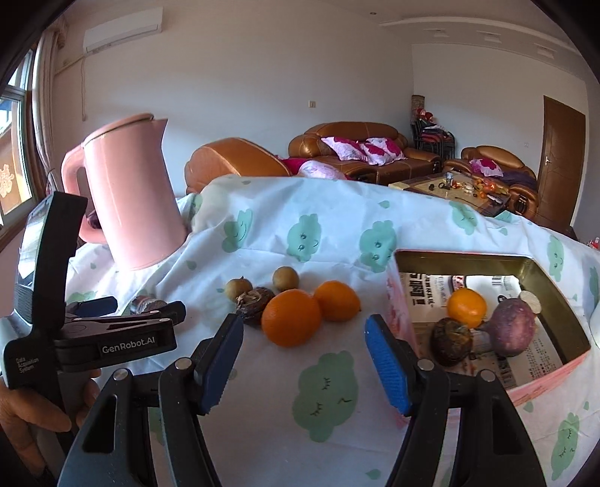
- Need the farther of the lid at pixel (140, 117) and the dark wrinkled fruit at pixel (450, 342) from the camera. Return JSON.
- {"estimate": "lid"}
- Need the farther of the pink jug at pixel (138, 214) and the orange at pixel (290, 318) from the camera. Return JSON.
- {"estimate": "pink jug"}
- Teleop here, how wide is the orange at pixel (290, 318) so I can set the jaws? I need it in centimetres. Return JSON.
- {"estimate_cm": 4.0}
